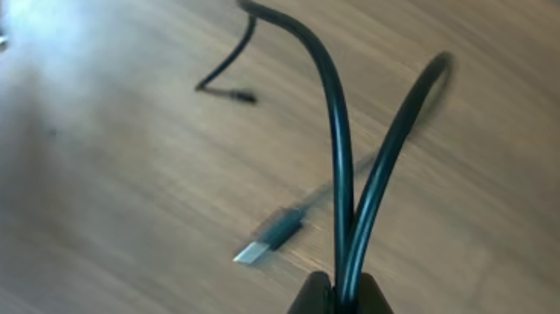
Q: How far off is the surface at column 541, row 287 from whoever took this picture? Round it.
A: 44 centimetres
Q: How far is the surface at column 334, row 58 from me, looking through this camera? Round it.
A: 47 centimetres
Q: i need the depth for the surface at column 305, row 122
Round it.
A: 46 centimetres
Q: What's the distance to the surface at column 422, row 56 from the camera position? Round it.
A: 48 centimetres
